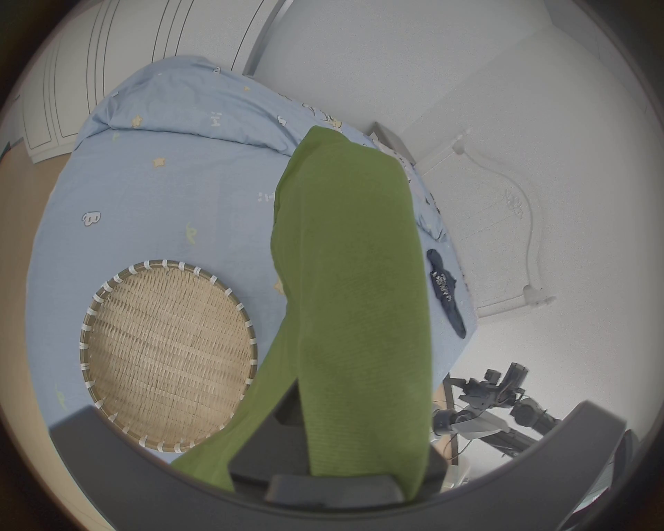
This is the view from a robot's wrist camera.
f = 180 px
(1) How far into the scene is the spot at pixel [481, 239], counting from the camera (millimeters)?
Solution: Approx. 1080 millimeters
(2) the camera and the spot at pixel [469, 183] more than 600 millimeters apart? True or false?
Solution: True
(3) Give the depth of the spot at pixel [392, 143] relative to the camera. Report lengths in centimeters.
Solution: Approx. 129.5 centimeters
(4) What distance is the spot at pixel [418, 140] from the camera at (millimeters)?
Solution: Approx. 1441 millimeters
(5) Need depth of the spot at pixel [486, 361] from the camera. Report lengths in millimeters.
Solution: Approx. 1025 millimeters
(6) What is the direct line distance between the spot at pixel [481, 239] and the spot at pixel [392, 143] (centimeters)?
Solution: Approx. 104.6 centimeters
